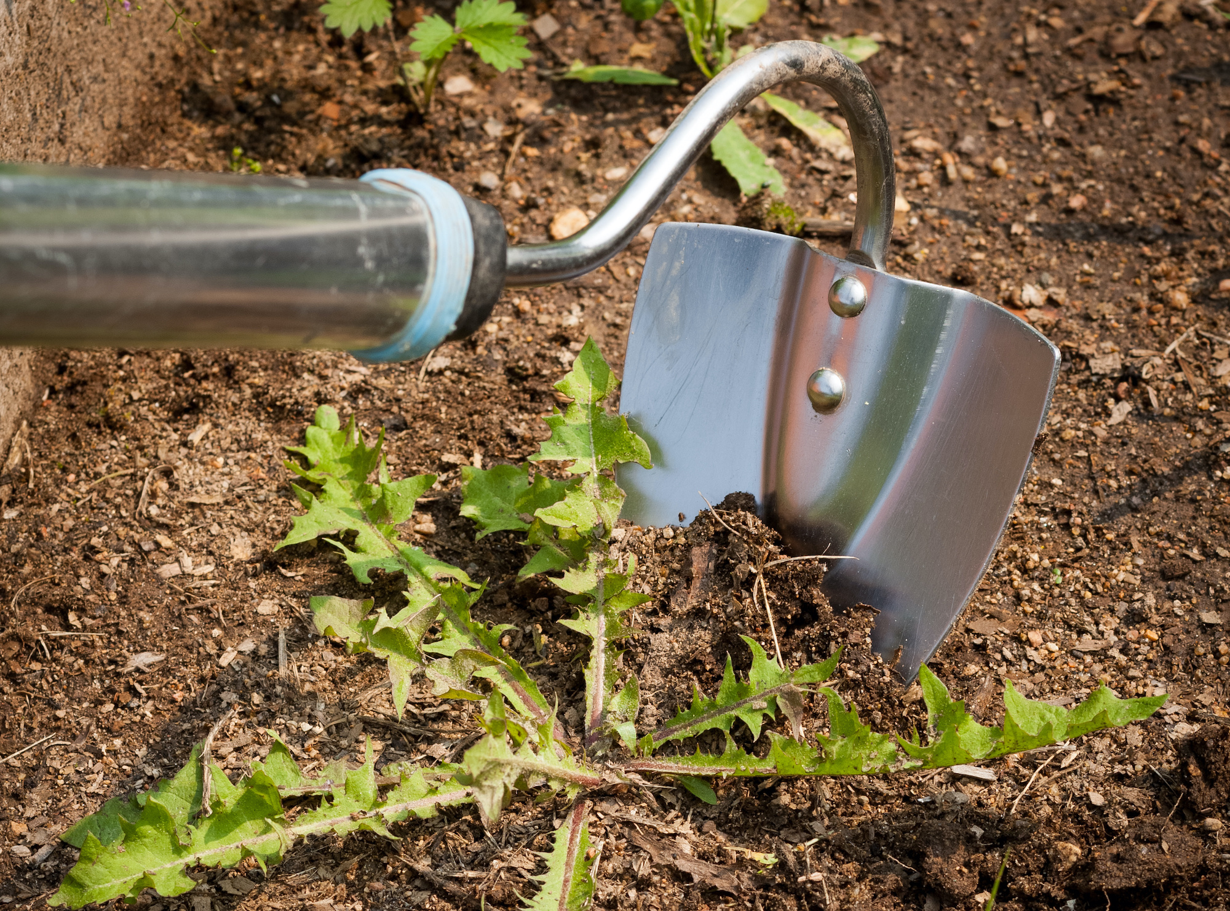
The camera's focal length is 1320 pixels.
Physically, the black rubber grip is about 3.2 centimeters in length.
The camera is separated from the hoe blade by 46.2 centimeters.
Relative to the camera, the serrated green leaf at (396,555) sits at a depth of 45.9 centimeters.
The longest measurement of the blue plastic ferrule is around 4.3 centimeters.
